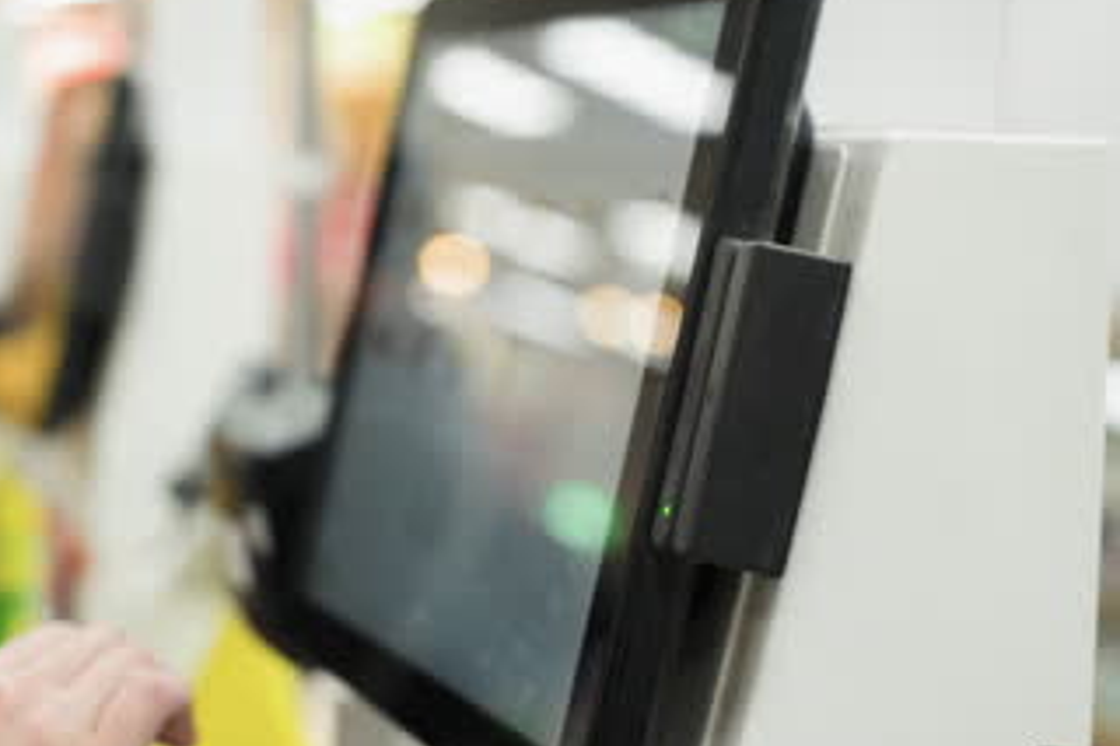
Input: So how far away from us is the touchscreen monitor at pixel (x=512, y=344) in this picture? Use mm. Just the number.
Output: 1090
